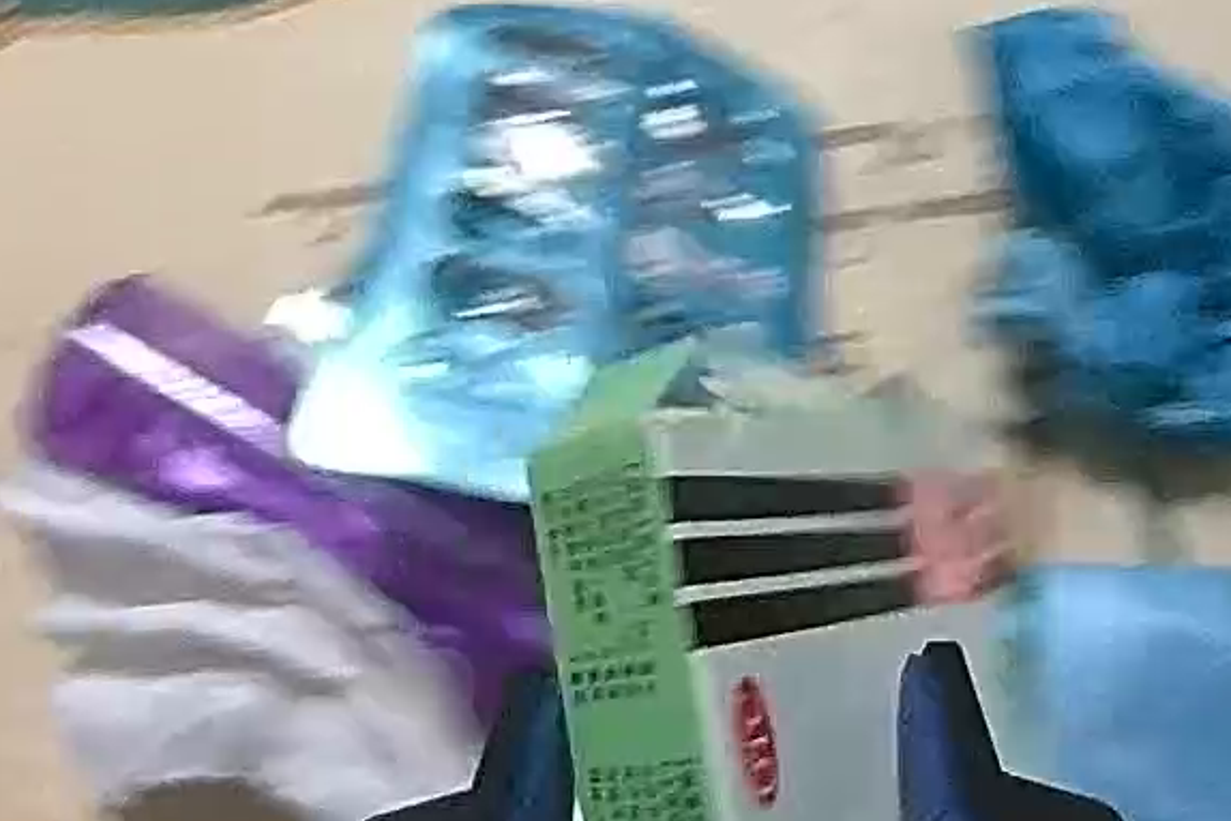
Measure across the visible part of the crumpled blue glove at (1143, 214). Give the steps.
Physical span: about 6.3 cm
Edge pixels: (1141, 48), (1148, 451)
Apparent span = sqrt((1148 - 1141)^2 + (451 - 48)^2) = 403 px
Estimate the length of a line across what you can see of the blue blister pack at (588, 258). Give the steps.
Physical span: about 7.0 cm
Edge pixels: (371, 215), (821, 305)
Apparent span = sqrt((821 - 371)^2 + (305 - 215)^2) = 459 px
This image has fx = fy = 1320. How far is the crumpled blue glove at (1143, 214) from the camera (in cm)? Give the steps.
Depth = focal length * physical span / apparent span = 1320 * 6.3 / 403 = 20.6 cm
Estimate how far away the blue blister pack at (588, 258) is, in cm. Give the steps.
Depth = focal length * physical span / apparent span = 1320 * 7.0 / 459 = 20.1 cm
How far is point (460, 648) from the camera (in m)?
0.158
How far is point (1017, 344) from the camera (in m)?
0.217
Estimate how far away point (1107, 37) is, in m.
0.190
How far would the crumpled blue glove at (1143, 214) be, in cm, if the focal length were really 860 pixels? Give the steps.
Depth = focal length * physical span / apparent span = 860 * 6.3 / 403 = 13.4 cm
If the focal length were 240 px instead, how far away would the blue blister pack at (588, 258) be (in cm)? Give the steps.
Depth = focal length * physical span / apparent span = 240 * 7.0 / 459 = 3.7 cm
